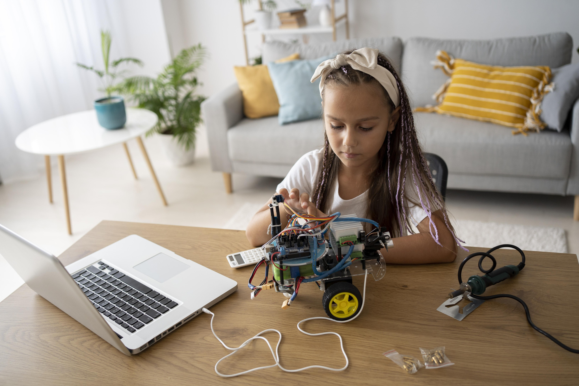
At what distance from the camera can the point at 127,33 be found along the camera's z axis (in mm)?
3951

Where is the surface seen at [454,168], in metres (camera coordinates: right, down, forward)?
(0.88, -0.13, 2.29)

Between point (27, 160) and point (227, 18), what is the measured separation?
207cm

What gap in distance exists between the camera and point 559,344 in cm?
67

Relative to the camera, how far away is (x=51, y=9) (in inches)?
127

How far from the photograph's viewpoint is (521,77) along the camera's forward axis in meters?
2.29

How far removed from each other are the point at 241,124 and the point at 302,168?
1.60 metres

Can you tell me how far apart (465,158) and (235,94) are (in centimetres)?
142

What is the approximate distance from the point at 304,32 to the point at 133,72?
1.72 m

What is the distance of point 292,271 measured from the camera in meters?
0.74

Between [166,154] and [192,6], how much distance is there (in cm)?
167

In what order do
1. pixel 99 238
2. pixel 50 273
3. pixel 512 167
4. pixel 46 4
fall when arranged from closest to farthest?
1. pixel 50 273
2. pixel 99 238
3. pixel 512 167
4. pixel 46 4

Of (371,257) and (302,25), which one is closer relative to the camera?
(371,257)

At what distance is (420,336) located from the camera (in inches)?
28.0

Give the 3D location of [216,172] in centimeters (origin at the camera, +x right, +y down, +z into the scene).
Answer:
(-53, -15, 314)

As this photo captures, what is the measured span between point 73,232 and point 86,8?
210 cm

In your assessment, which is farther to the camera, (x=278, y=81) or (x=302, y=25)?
(x=302, y=25)

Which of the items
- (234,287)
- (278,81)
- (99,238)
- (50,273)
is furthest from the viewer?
(278,81)

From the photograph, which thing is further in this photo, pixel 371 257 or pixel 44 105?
pixel 44 105

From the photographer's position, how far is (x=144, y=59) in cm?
402

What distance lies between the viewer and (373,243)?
75 cm

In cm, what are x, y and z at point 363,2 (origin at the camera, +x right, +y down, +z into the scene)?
(59, -152, 342)

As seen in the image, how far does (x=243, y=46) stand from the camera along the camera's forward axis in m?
4.01
